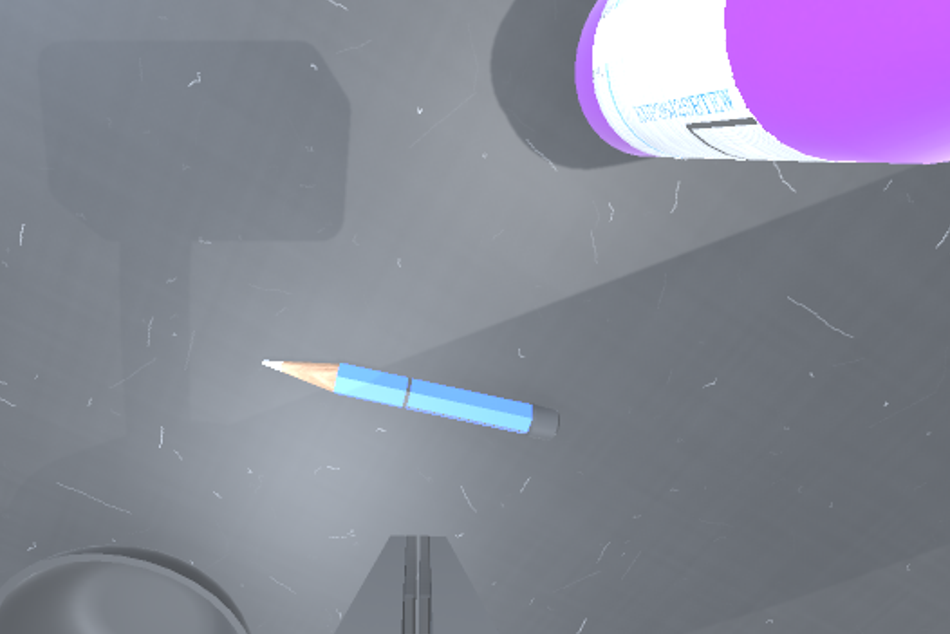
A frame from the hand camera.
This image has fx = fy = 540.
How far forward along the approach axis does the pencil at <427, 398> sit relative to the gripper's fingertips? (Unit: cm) 4.8 cm.
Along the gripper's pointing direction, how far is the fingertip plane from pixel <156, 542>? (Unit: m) 0.058 m.
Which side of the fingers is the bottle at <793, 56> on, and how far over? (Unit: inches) 1.7 in right.
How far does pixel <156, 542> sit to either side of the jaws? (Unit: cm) 9.6 cm left.
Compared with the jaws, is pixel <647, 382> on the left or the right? Right.
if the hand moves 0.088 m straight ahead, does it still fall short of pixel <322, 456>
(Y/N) N.
